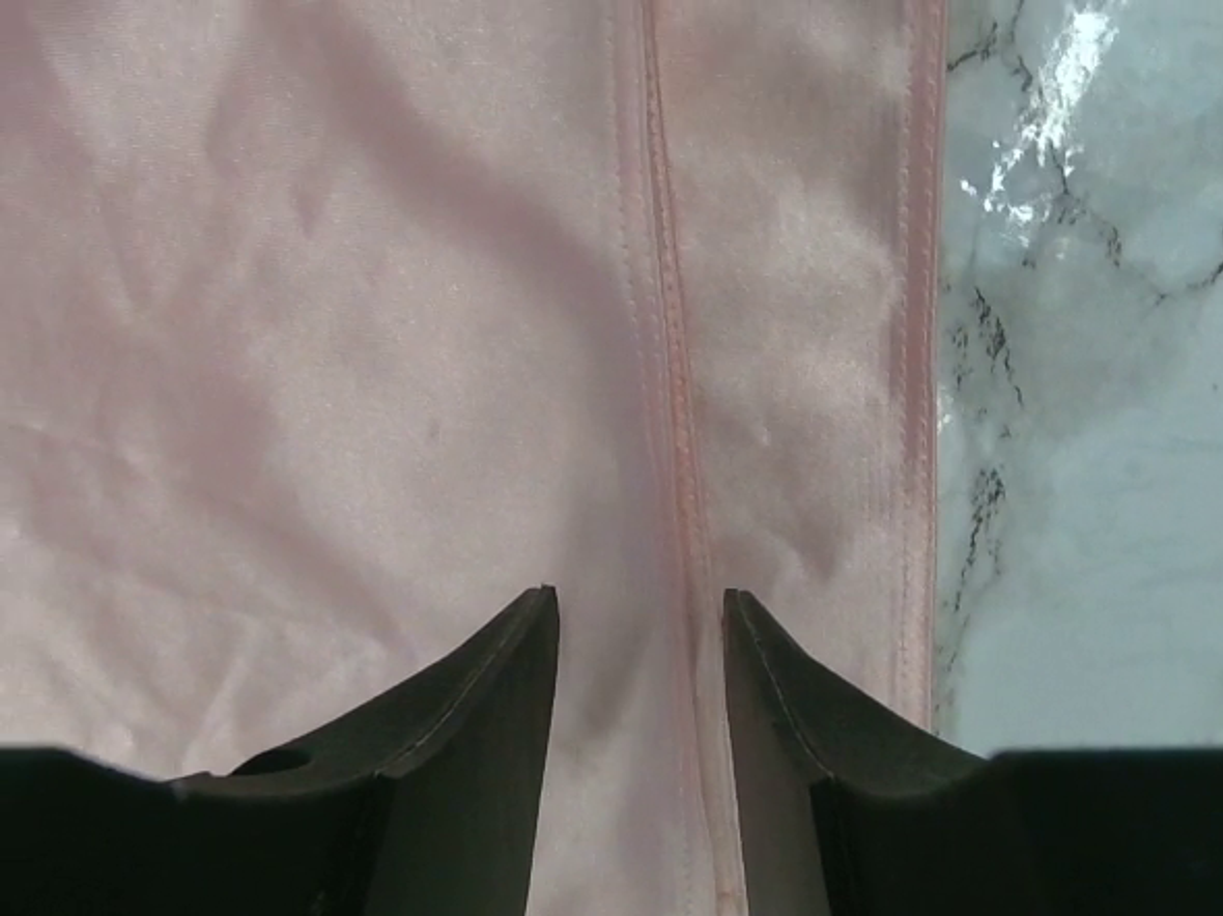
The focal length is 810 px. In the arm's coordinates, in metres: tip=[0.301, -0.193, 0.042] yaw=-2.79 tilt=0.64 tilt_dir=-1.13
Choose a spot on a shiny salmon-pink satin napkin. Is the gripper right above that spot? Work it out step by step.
Shiny salmon-pink satin napkin: pixel (417, 309)
Going straight down, the gripper lands at: (647, 567)
Gap right in the image ≈ -0.045 m
Gap up in the image ≈ 0.054 m
Image right, in the arm's axes = (cos(yaw), sin(yaw)) = (cos(-2.79), sin(-2.79)) = (-0.939, -0.344)
Image up, in the arm's axes = (-sin(yaw), cos(yaw)) = (0.344, -0.939)
Move = gap right × image right + gap up × image up = -0.045 × (-0.939, -0.344) + 0.054 × (0.344, -0.939) = (0.061, -0.035) m
New position = tip + move = (0.301, -0.193) + (0.061, -0.035) = (0.362, -0.228) m
Distance to move = √(0.061² + (-0.035)²) = 0.070 m
Lined up (within 0.02 m)? 0.070 ≥ 0.02, so no
